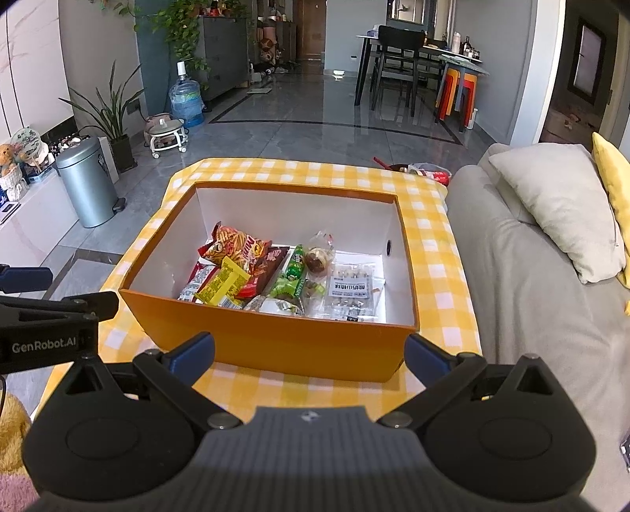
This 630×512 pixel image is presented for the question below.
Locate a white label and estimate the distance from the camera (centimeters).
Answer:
(350, 289), 37.7 centimeters

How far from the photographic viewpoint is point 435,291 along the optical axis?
0.41m

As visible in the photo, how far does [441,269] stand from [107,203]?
1.44 m

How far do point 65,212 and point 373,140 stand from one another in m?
1.97

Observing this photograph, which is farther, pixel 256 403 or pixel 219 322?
pixel 256 403

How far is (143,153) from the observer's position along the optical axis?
5.770ft

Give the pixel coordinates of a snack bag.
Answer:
[428,171]

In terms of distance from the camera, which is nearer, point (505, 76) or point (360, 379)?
point (360, 379)

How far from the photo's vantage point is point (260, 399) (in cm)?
29.8

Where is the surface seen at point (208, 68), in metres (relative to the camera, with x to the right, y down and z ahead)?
(-0.925, -1.786, 2.122)

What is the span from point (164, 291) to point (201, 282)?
53mm

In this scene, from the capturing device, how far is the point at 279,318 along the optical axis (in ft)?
0.79

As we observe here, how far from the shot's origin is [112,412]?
0.163ft

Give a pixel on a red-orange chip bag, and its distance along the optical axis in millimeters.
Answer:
[240,244], 410 millimeters

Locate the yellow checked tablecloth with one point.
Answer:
[432, 275]

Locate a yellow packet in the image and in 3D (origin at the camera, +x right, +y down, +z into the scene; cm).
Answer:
[224,283], at (-10.9, 2.2, 36.1)

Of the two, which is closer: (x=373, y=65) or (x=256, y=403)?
(x=256, y=403)

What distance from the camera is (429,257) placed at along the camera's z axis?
0.46 meters

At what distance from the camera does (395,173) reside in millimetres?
669

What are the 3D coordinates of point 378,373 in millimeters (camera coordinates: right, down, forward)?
(72, 116, 298)

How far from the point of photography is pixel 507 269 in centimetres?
52.6

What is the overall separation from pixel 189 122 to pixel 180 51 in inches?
28.52

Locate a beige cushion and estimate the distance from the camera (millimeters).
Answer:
(558, 204), 471 millimeters
